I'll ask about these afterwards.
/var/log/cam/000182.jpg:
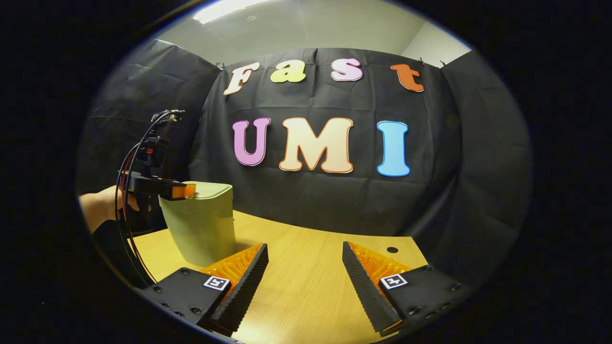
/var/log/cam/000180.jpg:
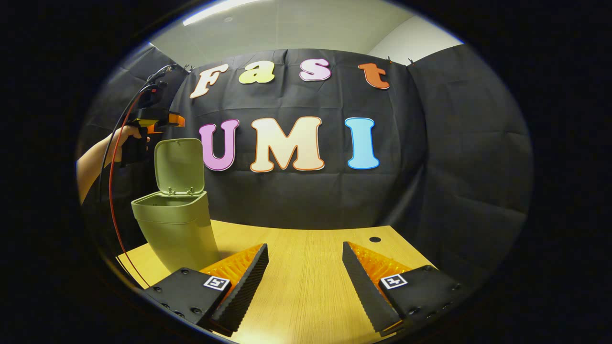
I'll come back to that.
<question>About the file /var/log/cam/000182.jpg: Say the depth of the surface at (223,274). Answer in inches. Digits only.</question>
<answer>3.1</answer>
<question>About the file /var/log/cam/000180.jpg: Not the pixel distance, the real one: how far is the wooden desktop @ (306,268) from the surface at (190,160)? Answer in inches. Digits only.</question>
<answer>22.5</answer>
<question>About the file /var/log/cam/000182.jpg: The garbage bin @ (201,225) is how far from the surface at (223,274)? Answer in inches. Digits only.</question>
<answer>12.8</answer>
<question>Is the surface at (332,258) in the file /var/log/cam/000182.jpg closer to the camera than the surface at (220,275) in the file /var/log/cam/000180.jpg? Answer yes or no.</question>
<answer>No</answer>
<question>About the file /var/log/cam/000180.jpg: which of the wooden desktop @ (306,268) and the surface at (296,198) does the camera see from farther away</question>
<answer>surface at (296,198)</answer>
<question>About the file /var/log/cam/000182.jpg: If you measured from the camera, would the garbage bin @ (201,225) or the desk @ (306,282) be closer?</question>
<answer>garbage bin</answer>
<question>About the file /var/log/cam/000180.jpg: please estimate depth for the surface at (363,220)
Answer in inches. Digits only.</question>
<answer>29.2</answer>
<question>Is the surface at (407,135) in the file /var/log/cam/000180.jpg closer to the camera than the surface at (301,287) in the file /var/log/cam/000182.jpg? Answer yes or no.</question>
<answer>No</answer>
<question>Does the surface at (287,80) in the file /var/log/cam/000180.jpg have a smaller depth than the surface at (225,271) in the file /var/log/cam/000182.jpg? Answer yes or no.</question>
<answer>No</answer>
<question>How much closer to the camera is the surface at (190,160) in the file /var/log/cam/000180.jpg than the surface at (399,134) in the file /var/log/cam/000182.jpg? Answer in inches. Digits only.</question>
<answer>8.6</answer>
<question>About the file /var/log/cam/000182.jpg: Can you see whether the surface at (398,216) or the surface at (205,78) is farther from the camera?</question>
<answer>surface at (205,78)</answer>
